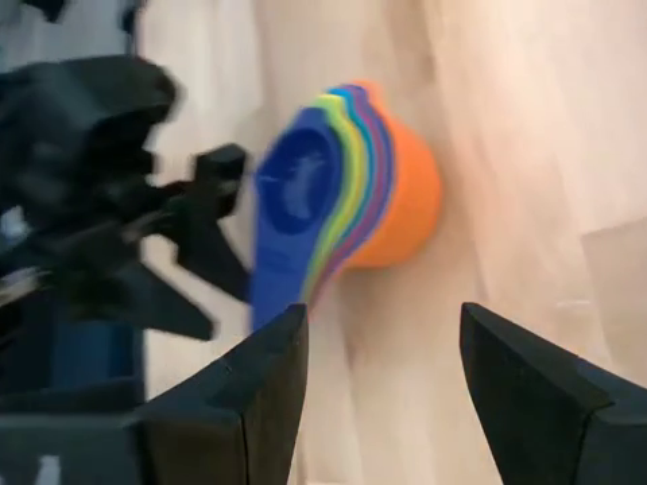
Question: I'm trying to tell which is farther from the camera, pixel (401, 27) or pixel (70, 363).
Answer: pixel (70, 363)

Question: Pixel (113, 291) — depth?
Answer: 21.7 cm

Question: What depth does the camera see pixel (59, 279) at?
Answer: 20.2 cm

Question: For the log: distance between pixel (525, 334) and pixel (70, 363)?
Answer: 139.9 cm

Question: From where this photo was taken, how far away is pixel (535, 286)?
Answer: 19.1 cm

